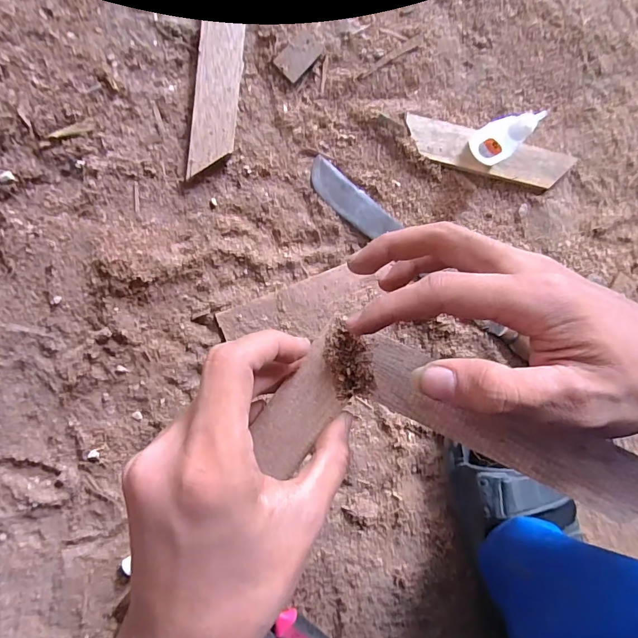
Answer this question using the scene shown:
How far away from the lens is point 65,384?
1.181 feet

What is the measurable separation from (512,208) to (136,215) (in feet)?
1.162

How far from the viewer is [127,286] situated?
347mm

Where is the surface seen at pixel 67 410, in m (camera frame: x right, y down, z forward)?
(-0.218, 0.080, 0.366)

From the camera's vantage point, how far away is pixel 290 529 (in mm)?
173

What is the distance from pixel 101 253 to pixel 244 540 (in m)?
0.273

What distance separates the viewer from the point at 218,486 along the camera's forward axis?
14.5cm

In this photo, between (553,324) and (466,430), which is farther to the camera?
(466,430)

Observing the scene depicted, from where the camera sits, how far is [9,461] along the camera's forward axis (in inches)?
14.47

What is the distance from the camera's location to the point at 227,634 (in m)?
0.154

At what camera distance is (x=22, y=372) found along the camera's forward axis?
357 mm

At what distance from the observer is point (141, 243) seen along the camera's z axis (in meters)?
0.347

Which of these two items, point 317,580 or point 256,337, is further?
point 317,580

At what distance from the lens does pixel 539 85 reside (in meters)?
0.419

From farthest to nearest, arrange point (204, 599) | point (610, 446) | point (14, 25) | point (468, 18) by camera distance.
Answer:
point (468, 18) > point (14, 25) > point (610, 446) > point (204, 599)

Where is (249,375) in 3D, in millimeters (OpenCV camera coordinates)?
(-28, 22, 167)

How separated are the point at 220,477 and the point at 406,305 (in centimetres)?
10.9

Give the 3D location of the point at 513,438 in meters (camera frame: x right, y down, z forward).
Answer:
(0.101, 0.062, 0.219)

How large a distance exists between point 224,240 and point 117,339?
0.408 feet

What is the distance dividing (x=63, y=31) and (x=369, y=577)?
0.548m

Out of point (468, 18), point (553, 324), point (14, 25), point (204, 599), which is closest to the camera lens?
point (204, 599)

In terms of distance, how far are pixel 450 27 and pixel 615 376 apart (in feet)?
1.249

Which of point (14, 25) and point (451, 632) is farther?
point (451, 632)
